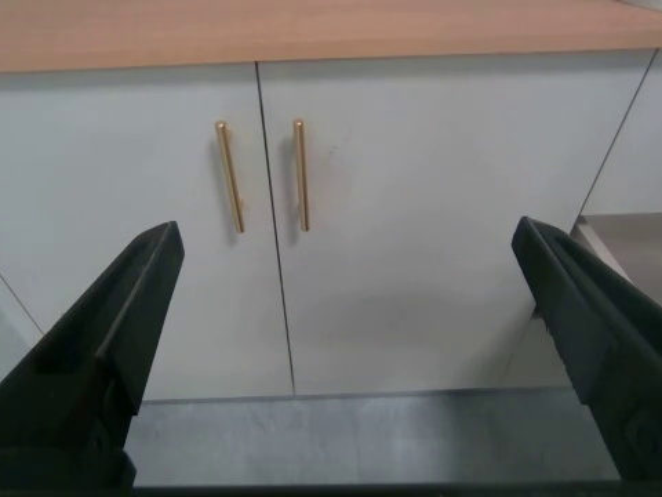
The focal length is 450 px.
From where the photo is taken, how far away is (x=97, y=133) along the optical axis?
42.7 centimetres

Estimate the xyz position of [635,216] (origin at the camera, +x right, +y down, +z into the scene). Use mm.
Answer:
(370, -40, 548)

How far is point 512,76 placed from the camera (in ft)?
1.344

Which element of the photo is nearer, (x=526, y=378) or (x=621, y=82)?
(x=621, y=82)

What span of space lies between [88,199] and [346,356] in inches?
17.38

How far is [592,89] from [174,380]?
714mm

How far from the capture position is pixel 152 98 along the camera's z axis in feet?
1.332

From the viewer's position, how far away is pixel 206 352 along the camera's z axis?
0.693 meters

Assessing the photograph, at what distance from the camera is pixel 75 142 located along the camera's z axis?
434 mm

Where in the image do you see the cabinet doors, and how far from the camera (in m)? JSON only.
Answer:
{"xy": [264, 207], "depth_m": 0.499}

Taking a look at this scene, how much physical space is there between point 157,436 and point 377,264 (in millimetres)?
602

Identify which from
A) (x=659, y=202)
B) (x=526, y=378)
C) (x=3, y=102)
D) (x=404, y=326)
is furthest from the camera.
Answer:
(x=526, y=378)

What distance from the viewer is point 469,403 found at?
0.892 m

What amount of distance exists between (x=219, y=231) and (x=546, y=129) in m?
0.368

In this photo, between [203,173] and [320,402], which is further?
[320,402]

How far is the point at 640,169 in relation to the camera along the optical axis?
0.495 metres

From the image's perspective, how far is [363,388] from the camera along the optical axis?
791 mm

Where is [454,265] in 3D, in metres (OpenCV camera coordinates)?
(0.159, 0.022, 0.582)
